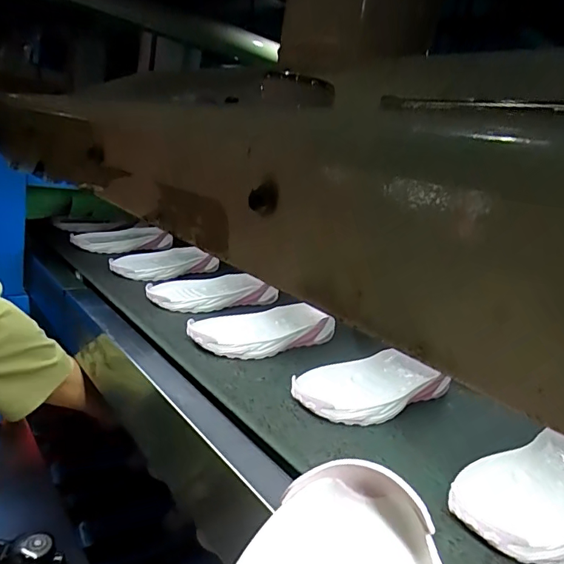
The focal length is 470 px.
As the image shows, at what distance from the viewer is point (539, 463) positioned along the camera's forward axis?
17.31 inches

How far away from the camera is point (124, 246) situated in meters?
0.751

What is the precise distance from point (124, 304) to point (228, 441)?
0.993 feet

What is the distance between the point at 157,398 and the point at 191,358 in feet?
0.433

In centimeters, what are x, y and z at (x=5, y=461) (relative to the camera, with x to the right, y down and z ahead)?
(-48.7, 31.7, 82.0)

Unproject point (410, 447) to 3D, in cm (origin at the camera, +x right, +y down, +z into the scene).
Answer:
(13.1, 16.9, 47.3)

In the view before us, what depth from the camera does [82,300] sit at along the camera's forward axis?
61.1 centimetres

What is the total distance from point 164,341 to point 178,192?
37.2 centimetres

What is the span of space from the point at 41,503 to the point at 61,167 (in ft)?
2.279

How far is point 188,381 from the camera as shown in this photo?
49.5 centimetres

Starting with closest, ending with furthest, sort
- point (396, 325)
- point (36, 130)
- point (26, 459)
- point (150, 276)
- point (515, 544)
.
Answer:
point (396, 325), point (36, 130), point (515, 544), point (150, 276), point (26, 459)

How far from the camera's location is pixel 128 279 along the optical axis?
0.695 meters

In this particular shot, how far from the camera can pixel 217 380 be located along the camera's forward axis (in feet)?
1.687

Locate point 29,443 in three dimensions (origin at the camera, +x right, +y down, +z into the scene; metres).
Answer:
(-0.476, 0.303, 0.877)

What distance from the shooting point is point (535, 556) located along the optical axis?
1.142ft

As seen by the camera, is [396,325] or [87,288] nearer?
[396,325]

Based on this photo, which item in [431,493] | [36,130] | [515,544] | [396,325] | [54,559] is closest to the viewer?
[396,325]

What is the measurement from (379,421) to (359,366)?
0.076 metres

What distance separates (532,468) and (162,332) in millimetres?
431

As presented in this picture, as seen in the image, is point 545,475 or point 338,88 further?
point 545,475

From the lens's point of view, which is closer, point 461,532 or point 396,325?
point 396,325

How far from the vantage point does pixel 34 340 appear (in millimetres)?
545

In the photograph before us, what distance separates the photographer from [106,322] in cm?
57.3
